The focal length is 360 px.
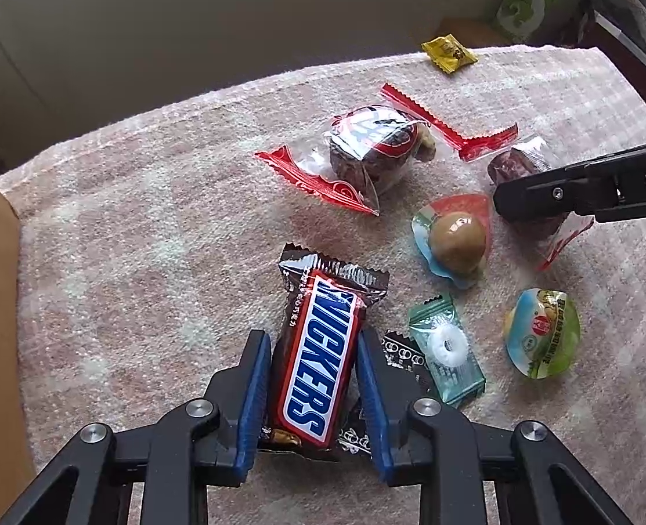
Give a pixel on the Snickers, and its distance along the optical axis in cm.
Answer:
[317,356], 11.0 cm

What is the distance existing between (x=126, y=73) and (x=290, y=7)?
29.6 cm

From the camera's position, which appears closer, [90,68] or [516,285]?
[516,285]

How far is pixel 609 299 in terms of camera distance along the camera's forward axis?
0.526 ft

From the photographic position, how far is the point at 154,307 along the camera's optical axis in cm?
13.2

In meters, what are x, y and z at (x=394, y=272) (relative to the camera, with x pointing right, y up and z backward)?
(0.031, -0.005, -0.150)

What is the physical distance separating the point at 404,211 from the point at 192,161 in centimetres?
10.3

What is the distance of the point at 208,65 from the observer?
0.53 meters

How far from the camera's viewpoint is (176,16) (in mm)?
412

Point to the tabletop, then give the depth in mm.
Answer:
[146,212], 145 mm

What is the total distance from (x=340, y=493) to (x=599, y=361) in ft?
0.50

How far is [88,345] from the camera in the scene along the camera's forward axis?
12.1 centimetres

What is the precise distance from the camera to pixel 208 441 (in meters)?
0.07

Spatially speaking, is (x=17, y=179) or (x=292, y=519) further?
(x=17, y=179)

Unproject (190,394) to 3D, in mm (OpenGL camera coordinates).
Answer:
(-50, -50, -122)

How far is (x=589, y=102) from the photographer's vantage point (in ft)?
0.75

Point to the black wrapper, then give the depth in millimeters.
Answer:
(401, 356), 133 millimeters

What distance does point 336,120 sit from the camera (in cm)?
14.1

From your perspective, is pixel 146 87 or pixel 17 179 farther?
pixel 146 87

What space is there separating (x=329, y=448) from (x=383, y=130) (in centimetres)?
12.0
